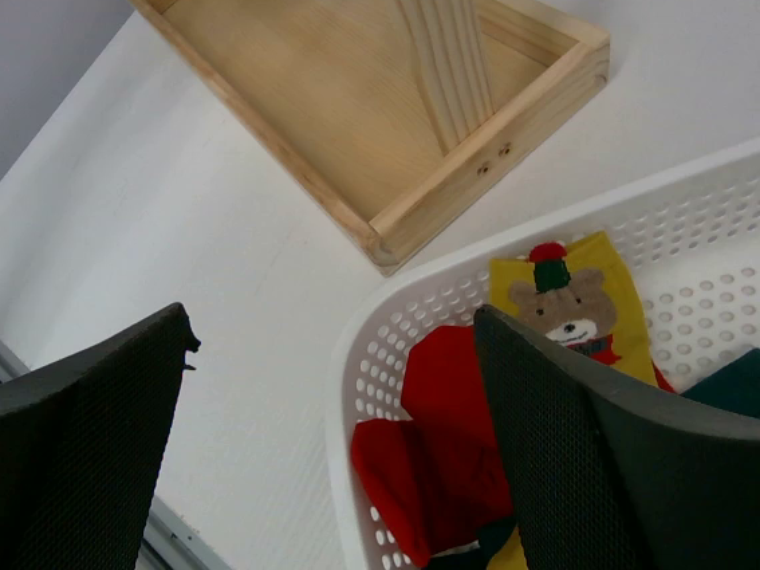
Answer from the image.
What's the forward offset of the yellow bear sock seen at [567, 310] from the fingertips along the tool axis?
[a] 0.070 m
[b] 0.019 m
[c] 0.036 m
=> a
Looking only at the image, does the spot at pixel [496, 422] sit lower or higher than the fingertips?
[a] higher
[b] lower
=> b
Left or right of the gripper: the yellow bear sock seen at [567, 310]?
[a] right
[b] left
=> a
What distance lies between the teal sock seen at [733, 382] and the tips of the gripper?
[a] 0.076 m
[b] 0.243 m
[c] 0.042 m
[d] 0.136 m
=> b
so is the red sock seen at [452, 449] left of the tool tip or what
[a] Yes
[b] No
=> b
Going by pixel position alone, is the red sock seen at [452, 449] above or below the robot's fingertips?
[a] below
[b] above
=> a
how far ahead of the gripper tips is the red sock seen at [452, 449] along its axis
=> 0.023 m.
